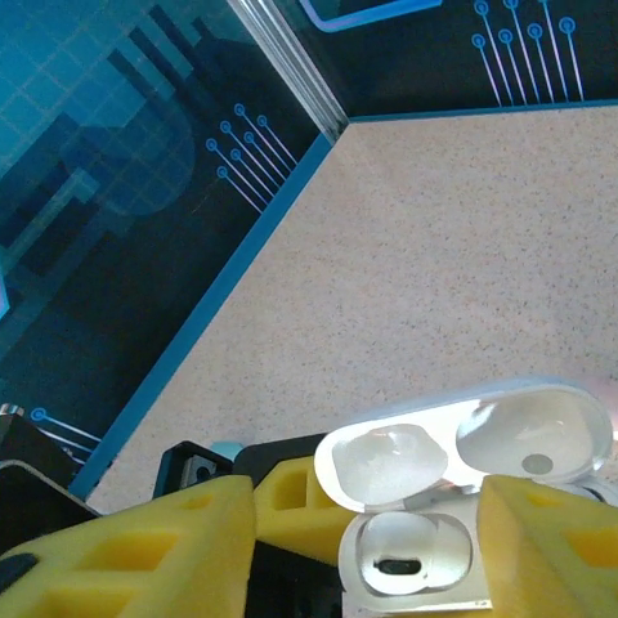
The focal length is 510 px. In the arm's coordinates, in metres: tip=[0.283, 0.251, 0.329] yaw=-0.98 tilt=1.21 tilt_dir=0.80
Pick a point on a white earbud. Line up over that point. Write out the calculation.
White earbud: pixel (410, 552)
Where the gripper would land: (405, 526)
Error right in the picture ~ 0.000 m
Error up in the picture ~ -0.005 m
Picture right, in the arm's axes = (cos(yaw), sin(yaw)) = (cos(-0.98), sin(-0.98)) = (0.557, -0.830)
Picture up, in the arm's axes = (-sin(yaw), cos(yaw)) = (0.830, 0.557)
Move = error right * picture right + error up * picture up = 0.000 * (0.557, -0.830) + (-0.005) * (0.830, 0.557) = (-0.004, -0.003) m
New position = tip + move = (0.283, 0.251) + (-0.004, -0.003) = (0.279, 0.248) m
Length of the move = sqrt((-0.004)**2 + (-0.003)**2) = 0.005 m
Lined up before the move (within 0.02 m)? 0.005 < 0.02, so yes
